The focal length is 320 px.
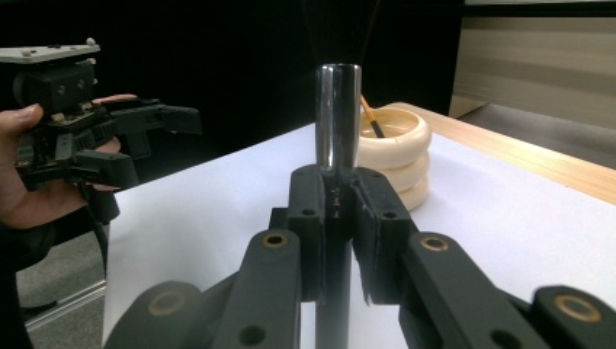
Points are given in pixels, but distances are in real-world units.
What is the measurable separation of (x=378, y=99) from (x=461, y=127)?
2.302 ft

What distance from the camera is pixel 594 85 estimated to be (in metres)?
1.156

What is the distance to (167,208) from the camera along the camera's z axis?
0.451 m

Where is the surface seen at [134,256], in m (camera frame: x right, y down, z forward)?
(-0.207, 0.098, 0.375)

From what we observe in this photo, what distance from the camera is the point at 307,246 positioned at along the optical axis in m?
0.073

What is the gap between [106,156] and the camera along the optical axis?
210 mm

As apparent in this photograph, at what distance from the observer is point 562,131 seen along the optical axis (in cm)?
138.8

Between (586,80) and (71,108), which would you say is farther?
(586,80)

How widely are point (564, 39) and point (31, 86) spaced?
1.570 metres

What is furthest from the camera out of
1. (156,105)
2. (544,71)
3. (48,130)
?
(544,71)

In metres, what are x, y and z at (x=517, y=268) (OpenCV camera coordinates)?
(0.188, 0.083, 0.278)

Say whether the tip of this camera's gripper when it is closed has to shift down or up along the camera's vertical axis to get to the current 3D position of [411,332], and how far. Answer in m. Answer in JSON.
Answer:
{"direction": "down", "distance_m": 0.025}

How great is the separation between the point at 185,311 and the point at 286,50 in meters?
0.968

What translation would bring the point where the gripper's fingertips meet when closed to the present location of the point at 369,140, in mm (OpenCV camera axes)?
(54, -43, 206)

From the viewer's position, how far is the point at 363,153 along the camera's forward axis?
32.0 cm

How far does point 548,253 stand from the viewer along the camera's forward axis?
11.24 inches

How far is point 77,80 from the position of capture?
264 mm

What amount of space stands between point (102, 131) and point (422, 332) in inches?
11.73

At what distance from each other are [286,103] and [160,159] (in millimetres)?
408

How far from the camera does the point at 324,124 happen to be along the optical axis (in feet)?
0.277

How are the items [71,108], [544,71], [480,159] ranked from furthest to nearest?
1. [544,71]
2. [480,159]
3. [71,108]

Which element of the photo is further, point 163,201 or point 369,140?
point 163,201

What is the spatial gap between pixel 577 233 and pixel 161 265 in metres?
0.429

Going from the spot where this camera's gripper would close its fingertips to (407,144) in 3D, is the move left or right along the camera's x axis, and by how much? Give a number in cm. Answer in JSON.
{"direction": "right", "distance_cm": 9.0}

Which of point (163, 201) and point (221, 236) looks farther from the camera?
point (163, 201)

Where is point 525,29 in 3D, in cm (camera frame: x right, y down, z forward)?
(88.7, -59.0, 126.9)

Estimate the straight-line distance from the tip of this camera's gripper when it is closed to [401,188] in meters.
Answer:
0.241
